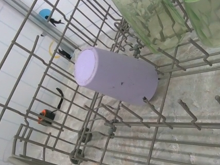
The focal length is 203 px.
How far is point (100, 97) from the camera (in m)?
0.47
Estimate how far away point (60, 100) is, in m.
0.72
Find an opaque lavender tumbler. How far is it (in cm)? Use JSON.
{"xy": [113, 76], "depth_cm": 29.9}
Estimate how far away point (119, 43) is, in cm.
53.9
